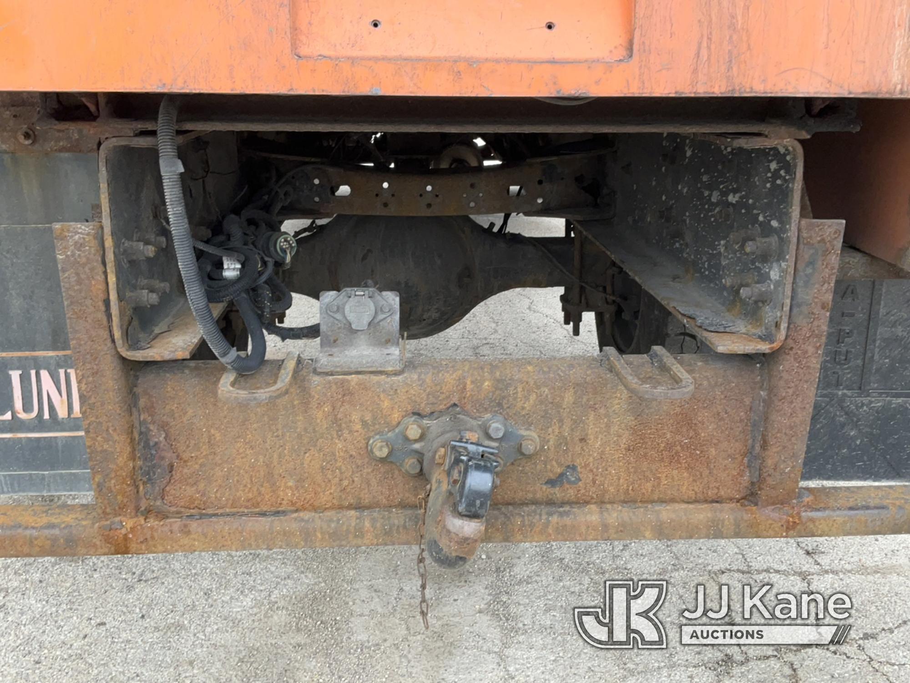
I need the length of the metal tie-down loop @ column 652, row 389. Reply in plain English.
0.12 m.
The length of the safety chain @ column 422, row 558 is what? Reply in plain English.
Approximately 0.18 m.
